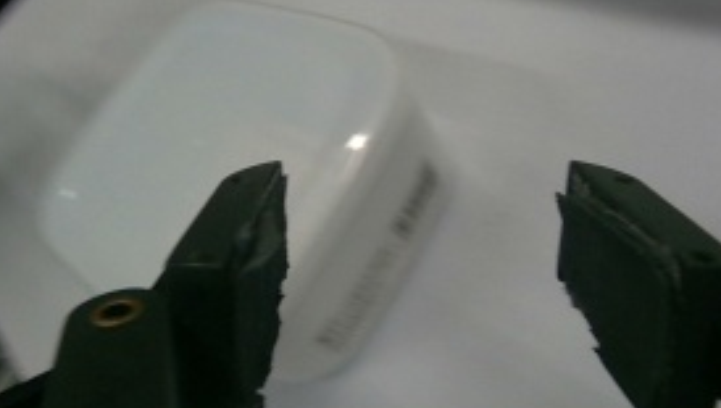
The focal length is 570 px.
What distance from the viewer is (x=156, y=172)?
0.637 feet

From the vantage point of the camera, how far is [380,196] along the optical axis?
172mm

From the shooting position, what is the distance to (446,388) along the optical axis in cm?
18.5

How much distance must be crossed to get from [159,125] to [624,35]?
0.175m

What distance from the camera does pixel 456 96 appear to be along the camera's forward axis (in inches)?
9.14

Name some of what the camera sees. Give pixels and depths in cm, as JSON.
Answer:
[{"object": "container", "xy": [224, 135], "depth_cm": 18.6}]

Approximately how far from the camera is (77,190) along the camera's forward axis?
20.7 cm

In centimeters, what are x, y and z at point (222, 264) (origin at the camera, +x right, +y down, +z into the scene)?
(-1.8, 0.8, 7.4)

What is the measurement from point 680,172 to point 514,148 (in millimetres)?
56

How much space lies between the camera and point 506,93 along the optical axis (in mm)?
222

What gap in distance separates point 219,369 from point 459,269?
0.133m

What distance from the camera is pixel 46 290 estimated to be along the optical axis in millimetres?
291

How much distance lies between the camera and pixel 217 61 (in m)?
0.205

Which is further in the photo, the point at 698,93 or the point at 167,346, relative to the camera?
the point at 698,93

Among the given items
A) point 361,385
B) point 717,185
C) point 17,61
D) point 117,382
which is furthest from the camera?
point 17,61

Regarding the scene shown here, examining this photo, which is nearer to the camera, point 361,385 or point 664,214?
point 664,214

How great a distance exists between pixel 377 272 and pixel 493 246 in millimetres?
41

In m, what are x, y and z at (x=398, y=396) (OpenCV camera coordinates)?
(0.013, 0.063, 0.191)
